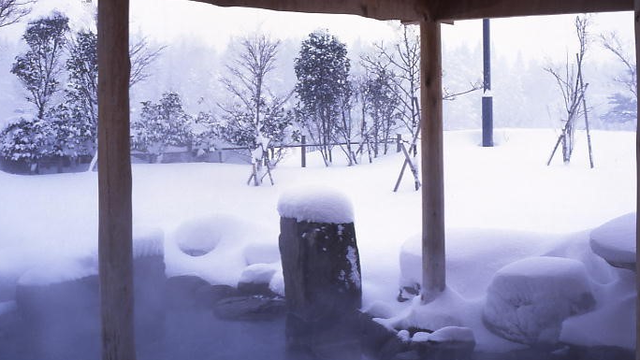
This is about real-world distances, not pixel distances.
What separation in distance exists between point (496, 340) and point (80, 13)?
47.5 ft

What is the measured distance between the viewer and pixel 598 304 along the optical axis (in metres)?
6.18

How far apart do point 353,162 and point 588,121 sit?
227 inches

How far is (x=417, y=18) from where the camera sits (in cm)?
618

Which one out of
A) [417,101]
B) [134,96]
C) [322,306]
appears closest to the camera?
[322,306]

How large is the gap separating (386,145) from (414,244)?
410 inches

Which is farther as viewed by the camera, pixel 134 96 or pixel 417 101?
pixel 134 96

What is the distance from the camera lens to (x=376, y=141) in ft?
57.0

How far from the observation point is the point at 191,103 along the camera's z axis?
41.9 meters

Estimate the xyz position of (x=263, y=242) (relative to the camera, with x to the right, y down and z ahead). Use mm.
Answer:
(-745, 820, 9391)

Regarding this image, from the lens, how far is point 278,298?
8069 mm

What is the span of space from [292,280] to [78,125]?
10.6 m

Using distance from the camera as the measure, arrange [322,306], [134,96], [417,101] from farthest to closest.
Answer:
[134,96] → [417,101] → [322,306]

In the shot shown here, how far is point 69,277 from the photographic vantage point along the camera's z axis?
8648 mm

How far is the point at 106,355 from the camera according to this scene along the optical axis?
14.0 feet

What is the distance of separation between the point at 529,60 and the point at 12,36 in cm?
3603

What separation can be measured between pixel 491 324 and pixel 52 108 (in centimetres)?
1303

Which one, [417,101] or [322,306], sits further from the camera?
[417,101]

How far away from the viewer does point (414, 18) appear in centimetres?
618

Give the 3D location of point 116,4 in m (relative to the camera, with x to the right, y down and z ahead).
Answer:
(-1.21, -1.06, 4.08)

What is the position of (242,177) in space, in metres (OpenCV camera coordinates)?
(-1.72, -0.10, 15.60)

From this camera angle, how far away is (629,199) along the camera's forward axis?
12358 millimetres
